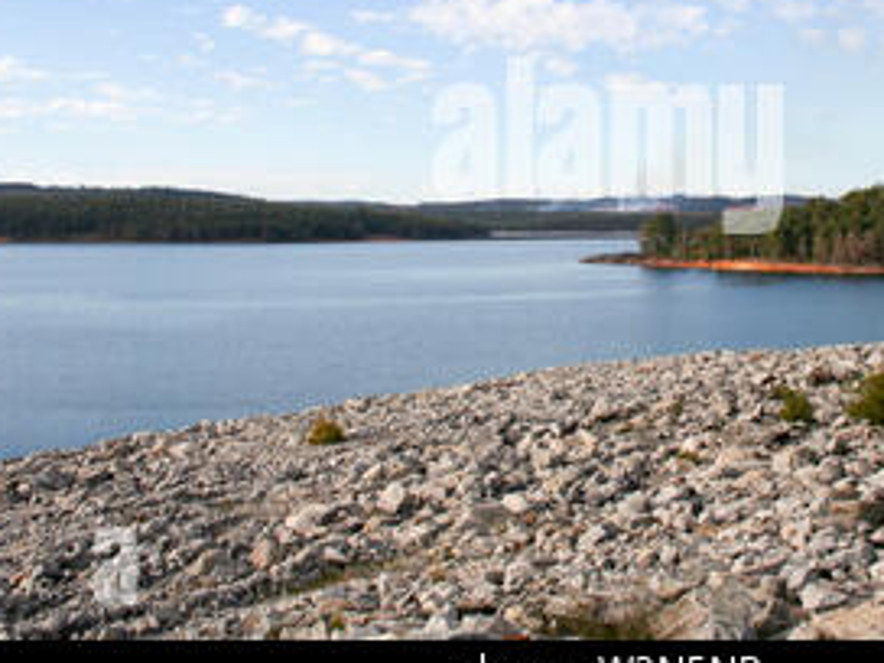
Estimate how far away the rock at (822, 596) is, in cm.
686.9
